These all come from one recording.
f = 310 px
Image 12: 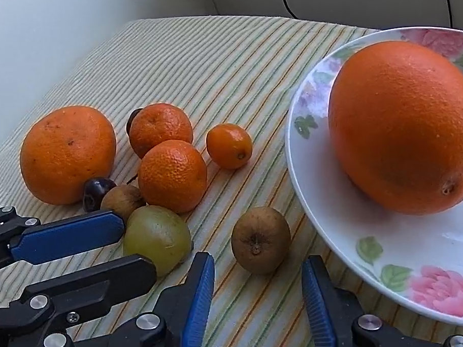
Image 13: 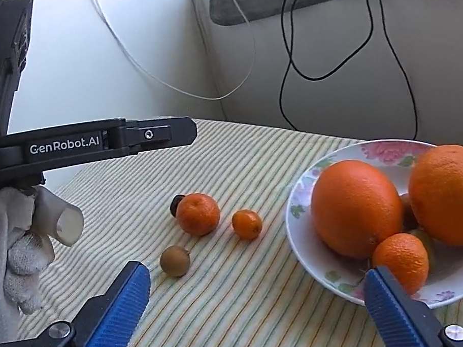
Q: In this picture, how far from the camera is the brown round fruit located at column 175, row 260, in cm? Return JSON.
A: {"result_cm": 24.1}
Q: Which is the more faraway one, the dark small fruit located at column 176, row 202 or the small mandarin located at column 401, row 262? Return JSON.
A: {"result": "dark small fruit"}
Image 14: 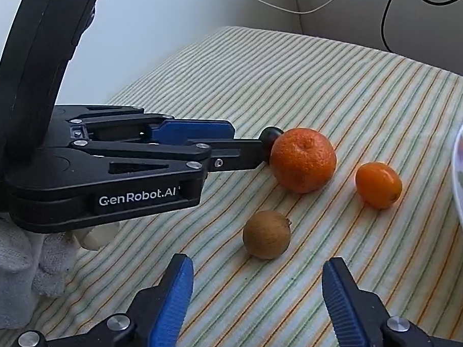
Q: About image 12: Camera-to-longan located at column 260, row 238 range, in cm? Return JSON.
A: {"result_cm": 12.3}
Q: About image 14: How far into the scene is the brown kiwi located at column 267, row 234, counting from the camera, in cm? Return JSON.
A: {"result_cm": 15.5}
